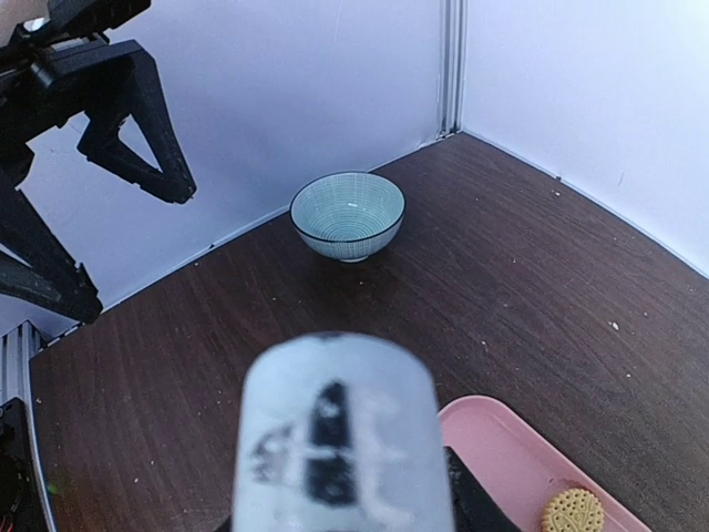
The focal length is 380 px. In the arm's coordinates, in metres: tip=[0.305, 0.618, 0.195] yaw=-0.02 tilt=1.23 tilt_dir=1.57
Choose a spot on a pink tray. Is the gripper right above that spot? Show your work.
Pink tray: at (515, 464)
Going straight down, the gripper lands at: (380, 529)
Offset right in the picture ≈ 0.100 m
Offset up in the picture ≈ 0.037 m
Picture right, in the arm's axes = (cos(yaw), sin(yaw)) = (cos(-0.02), sin(-0.02)) = (1.000, -0.020)
Picture up, in the arm's axes = (-sin(yaw), cos(yaw)) = (0.020, 1.000)
Move = offset right × picture right + offset up × picture up = 0.100 × (1.000, -0.020) + 0.037 × (0.020, 1.000) = (0.101, 0.035) m
Goal = tip + move = (0.305, 0.618) + (0.101, 0.035) = (0.406, 0.653) m
Length of the move = √(0.101² + 0.035²) = 0.107 m
Lined up (within 0.02 m)? 0.107 ≥ 0.02, so no
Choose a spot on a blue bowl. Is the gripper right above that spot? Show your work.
Blue bowl: at (346, 215)
Going straight down, the gripper lands at: (380, 529)
Offset right in the picture ≈ -0.024 m
Offset up in the picture ≈ 0.294 m
Picture right, in the arm's axes = (cos(yaw), sin(yaw)) = (cos(-0.02), sin(-0.02)) = (1.000, -0.020)
Picture up, in the arm's axes = (-sin(yaw), cos(yaw)) = (0.020, 1.000)
Move = offset right × picture right + offset up × picture up = -0.024 × (1.000, -0.020) + 0.294 × (0.020, 1.000) = (-0.018, 0.294) m
Goal = tip + move = (0.305, 0.618) + (-0.018, 0.294) = (0.287, 0.912) m
Length of the move = √((-0.018)² + 0.294²) = 0.295 m
Lined up (within 0.02 m)? 0.295 ≥ 0.02, so no
